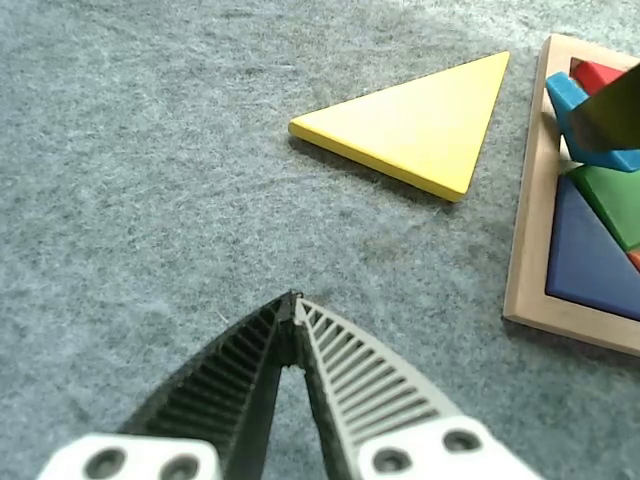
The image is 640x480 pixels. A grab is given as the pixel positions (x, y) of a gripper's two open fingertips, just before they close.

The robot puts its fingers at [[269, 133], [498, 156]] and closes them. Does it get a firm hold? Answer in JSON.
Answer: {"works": true}

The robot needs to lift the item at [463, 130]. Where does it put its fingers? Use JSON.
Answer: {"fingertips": [[386, 70], [469, 230]]}

